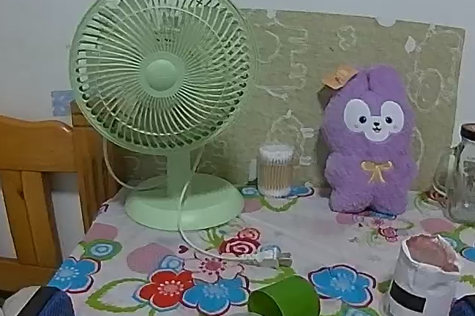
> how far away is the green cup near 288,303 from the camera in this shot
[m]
Roughly 0.379 m.
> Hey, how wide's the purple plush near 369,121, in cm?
Something like 12.7 cm.
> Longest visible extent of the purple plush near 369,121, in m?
Probably 0.212 m.
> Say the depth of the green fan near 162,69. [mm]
Around 480 mm.
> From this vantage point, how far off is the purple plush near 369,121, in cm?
I'd estimate 64.1 cm.
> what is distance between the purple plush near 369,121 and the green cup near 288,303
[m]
About 0.346 m, straight-line.
